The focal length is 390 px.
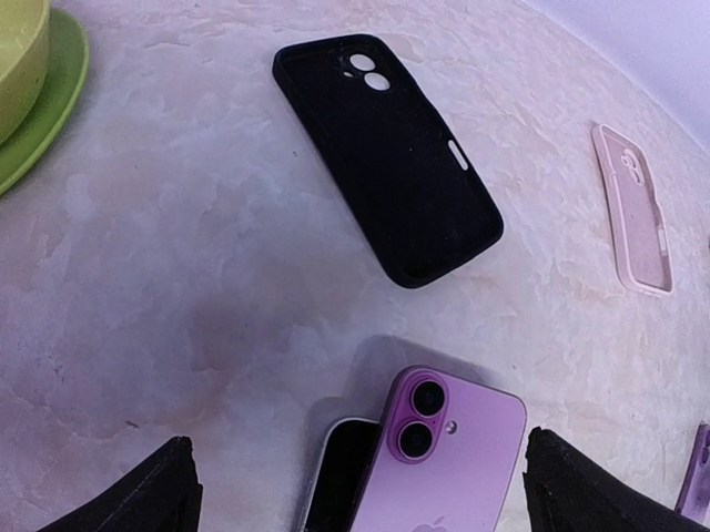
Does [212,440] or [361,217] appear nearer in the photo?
[212,440]

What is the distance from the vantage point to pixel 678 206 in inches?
12.74

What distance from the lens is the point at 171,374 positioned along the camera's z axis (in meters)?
0.142

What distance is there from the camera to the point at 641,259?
259mm

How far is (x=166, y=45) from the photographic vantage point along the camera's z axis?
0.602ft

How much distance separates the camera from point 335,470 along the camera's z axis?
0.462 feet

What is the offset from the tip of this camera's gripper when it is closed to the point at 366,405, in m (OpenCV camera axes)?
(0.003, 0.010, 0.070)

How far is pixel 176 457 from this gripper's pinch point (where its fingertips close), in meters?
0.048

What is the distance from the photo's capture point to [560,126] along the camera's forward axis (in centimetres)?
27.4

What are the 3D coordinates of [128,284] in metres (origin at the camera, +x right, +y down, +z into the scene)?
(-0.096, 0.007, 0.146)

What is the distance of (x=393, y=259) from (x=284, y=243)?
5.1cm

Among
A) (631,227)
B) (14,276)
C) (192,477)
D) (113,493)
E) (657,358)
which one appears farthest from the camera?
(631,227)

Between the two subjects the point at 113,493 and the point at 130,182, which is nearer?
the point at 113,493

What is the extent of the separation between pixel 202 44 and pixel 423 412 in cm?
22.4

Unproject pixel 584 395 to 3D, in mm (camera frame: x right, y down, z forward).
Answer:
(140, 79, 205)

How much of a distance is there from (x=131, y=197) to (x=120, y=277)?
0.037 meters

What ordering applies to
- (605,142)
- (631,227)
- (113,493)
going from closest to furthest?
(113,493) < (631,227) < (605,142)

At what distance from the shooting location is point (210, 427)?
0.463 ft

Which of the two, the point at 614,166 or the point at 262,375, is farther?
the point at 614,166

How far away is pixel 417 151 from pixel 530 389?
0.145m

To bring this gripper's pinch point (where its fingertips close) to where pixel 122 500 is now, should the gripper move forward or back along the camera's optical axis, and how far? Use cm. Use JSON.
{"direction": "back", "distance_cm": 3.5}

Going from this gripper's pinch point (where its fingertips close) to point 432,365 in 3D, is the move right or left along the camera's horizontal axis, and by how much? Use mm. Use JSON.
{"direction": "right", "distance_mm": 34}

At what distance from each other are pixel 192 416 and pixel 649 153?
46.5cm

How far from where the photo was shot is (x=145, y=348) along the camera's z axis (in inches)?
5.57

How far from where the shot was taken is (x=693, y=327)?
27.6cm

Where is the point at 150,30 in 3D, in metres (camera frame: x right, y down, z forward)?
(-0.124, -0.142, 0.183)

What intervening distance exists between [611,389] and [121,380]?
28.0cm
